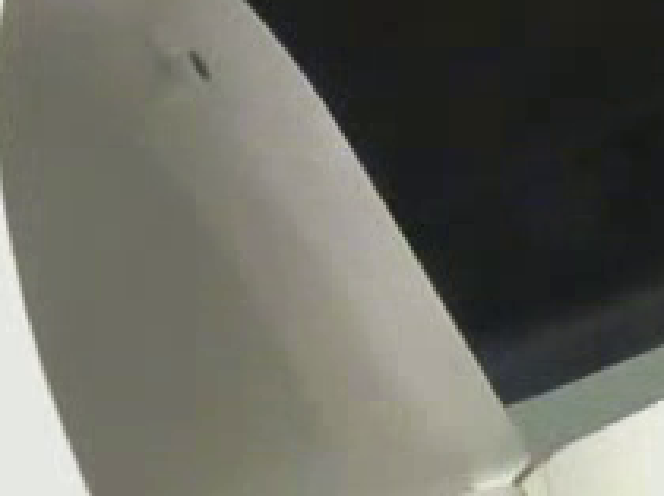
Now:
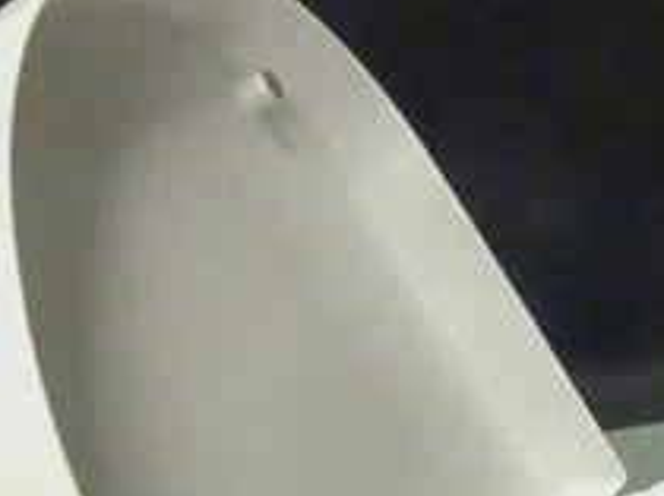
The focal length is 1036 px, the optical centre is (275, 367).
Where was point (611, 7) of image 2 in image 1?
out of view
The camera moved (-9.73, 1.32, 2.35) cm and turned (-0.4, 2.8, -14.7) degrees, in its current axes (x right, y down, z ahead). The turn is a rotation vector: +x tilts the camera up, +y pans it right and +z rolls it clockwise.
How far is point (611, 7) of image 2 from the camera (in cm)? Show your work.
In image 1: out of view, so can't triangulate
Depth ≈ 87.4 cm
